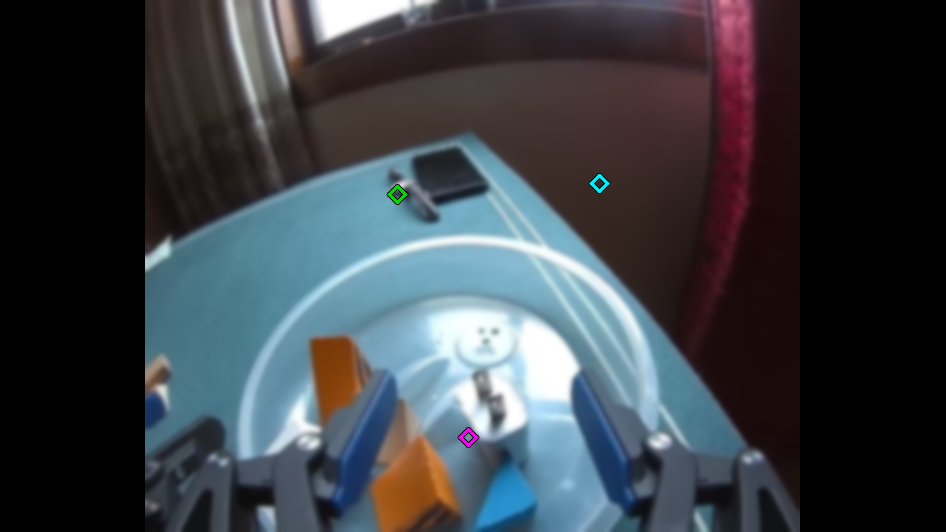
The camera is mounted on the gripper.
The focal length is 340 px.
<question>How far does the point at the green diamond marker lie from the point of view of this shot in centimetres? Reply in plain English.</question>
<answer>From the viewpoint of this photo, the point at the green diamond marker is 41.3 cm away.</answer>
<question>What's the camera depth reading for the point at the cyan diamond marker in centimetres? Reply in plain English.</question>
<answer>The camera sees the point at the cyan diamond marker at a depth of 64.6 cm.</answer>
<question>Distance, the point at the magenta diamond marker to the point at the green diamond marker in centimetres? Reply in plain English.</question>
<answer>A string stretched from the point at the magenta diamond marker to the point at the green diamond marker would measure 32.4 cm.</answer>
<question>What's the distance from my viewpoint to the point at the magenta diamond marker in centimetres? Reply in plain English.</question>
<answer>The point at the magenta diamond marker appears at a camera distance of 15.8 cm.</answer>
